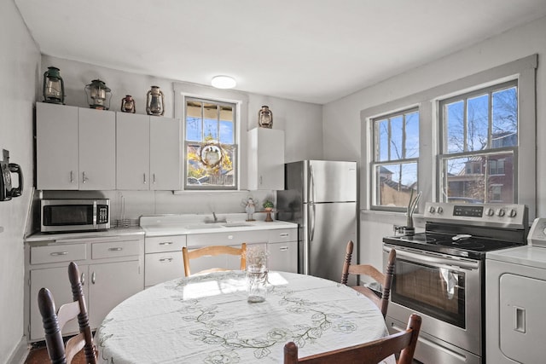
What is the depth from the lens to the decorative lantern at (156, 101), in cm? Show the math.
Edges: (155, 85), (155, 115)
Physical span across the line of sight ~ 33.7 cm
Span in pixels = 115 - 85 = 30 px
Focal length ~ 320 px
Depth = focal length * physical span / span in pixels = 320 * 33.7 / 30 = 359.5 cm
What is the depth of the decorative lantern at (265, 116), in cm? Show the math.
Edges: (265, 105), (265, 128)
Physical span across the line of sight ~ 30.6 cm
Span in pixels = 128 - 105 = 23 px
Depth = focal length * physical span / span in pixels = 320 * 30.6 / 23 = 425.7 cm
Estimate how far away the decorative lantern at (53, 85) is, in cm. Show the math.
Edges: (54, 66), (54, 103)
Physical span across the line of sight ~ 35.1 cm
Span in pixels = 103 - 66 = 37 px
Depth = focal length * physical span / span in pixels = 320 * 35.1 / 37 = 303.6 cm
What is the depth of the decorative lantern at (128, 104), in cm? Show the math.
Edges: (128, 94), (128, 112)
Physical span across the line of sight ~ 19.6 cm
Span in pixels = 112 - 94 = 18 px
Depth = focal length * physical span / span in pixels = 320 * 19.6 / 18 = 348.4 cm
